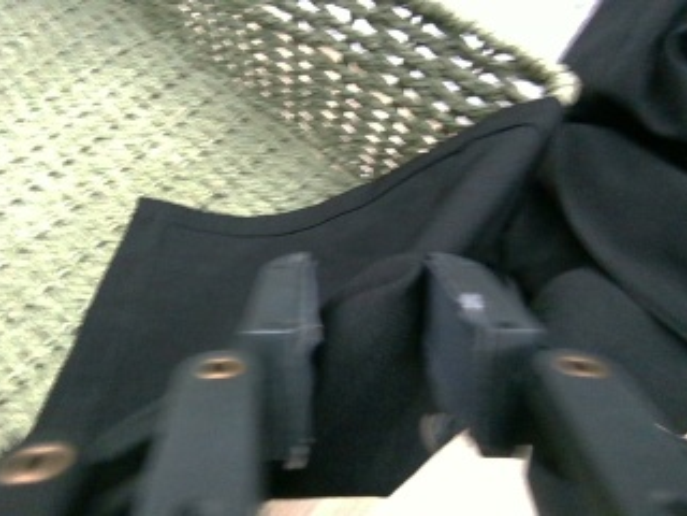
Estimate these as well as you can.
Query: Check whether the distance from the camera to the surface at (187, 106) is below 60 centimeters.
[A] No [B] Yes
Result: B
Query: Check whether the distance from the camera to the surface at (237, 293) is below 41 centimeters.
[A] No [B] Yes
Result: B
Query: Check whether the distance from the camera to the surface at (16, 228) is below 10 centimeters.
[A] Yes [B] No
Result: B
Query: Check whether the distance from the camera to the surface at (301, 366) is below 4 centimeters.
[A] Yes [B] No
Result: B
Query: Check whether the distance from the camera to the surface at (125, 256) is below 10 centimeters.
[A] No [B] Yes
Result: A
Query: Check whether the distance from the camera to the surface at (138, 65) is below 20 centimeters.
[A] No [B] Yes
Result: A
